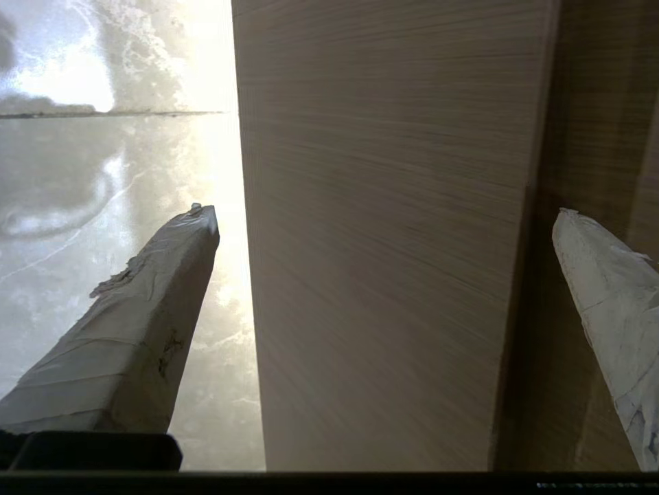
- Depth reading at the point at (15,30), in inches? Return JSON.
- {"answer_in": 16.4}
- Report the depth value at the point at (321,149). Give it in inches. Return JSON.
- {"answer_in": 9.2}
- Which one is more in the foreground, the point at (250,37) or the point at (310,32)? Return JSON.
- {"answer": "point at (310,32)"}
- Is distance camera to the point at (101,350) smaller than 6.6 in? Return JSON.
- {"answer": true}
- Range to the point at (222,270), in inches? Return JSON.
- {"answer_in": 23.1}
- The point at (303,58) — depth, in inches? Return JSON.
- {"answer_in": 9.2}
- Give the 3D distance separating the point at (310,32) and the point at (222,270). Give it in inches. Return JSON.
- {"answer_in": 16.1}
